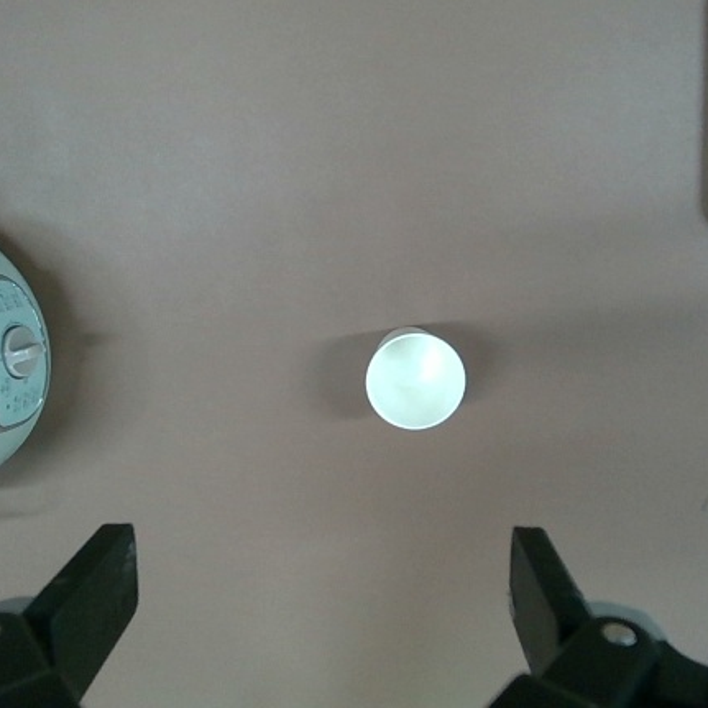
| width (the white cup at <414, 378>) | 7.5 cm |
